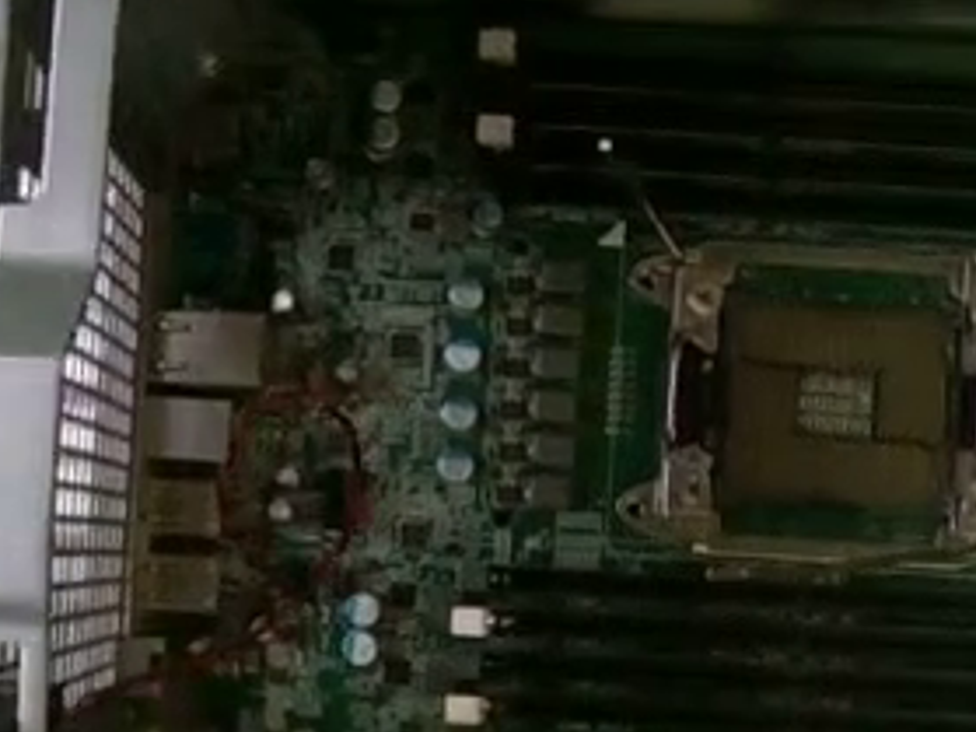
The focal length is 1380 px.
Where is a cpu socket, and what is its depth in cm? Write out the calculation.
Position in the image: (834, 373)
Edge pixels: (814, 555), (826, 247)
Span in pixels = √((826 − 814)² + (555 − 247)²) = 308 px
Real span ≈ 7.6 cm
Distance = focal length × real span ÷ span in pixels = 1380 × 7.6 ÷ 308 = 34.1 cm
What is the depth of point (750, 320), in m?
0.34
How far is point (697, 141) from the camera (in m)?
0.34
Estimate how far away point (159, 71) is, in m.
0.26
